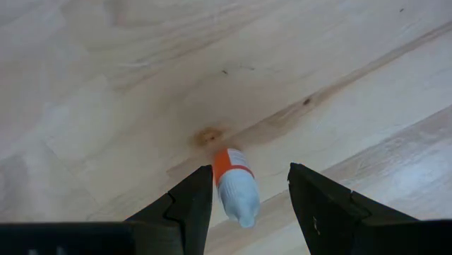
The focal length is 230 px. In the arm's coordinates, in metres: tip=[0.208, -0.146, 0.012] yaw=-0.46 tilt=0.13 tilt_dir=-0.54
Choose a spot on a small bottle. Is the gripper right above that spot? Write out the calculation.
Small bottle: at (235, 190)
Where the gripper would land: (249, 169)
Offset right in the image ≈ -0.009 m
Offset up in the image ≈ 0.001 m
Image right, in the arm's axes = (cos(yaw), sin(yaw)) = (cos(-0.46), sin(-0.46)) = (0.896, -0.444)
Image up, in the arm's axes = (-sin(yaw), cos(yaw)) = (0.444, 0.896)
Move = offset right × image right + offset up × image up = -0.009 × (0.896, -0.444) + 0.001 × (0.444, 0.896) = (-0.008, 0.005) m
New position = tip + move = (0.208, -0.146) + (-0.008, 0.005) = (0.200, -0.141) m
Distance to move = √((-0.008)² + 0.005²) = 0.009 m
Lined up (within 0.02 m)? 0.009 < 0.02, so yes
